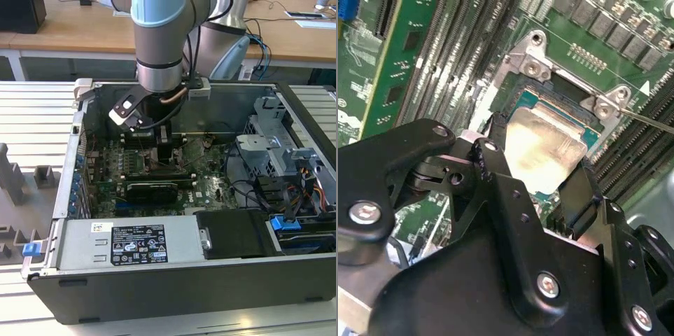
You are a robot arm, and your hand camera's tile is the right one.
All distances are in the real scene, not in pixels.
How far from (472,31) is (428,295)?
125 millimetres

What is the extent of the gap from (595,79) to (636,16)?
3.4 centimetres

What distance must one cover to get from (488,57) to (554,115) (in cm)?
4.7

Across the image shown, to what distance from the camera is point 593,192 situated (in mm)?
125

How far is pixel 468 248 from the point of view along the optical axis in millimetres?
69

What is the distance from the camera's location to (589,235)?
11.1cm

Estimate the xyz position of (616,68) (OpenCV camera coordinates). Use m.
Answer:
(0.058, -0.053, 0.143)

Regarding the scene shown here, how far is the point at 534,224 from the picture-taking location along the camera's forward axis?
7.8 cm

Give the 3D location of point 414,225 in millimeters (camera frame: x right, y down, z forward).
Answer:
(-72, 46, 225)

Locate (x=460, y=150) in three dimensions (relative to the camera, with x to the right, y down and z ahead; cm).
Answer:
(-1.8, -0.7, 11.3)

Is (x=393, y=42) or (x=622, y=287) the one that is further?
(x=393, y=42)

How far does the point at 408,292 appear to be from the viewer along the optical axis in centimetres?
5.4

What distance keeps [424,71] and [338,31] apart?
4.3 centimetres

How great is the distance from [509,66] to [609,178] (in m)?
0.10

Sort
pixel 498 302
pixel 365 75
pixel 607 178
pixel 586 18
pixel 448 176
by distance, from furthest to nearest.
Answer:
pixel 607 178 → pixel 365 75 → pixel 586 18 → pixel 448 176 → pixel 498 302

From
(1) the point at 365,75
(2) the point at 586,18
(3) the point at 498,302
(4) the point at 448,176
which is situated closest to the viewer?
(3) the point at 498,302

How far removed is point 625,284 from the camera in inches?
2.90

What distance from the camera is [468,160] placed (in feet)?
0.36

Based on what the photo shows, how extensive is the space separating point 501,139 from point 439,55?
2.30 inches

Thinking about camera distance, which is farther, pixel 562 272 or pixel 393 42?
pixel 393 42

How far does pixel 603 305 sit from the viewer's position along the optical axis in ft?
0.24

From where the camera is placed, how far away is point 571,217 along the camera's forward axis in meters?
0.13

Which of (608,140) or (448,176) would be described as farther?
(608,140)
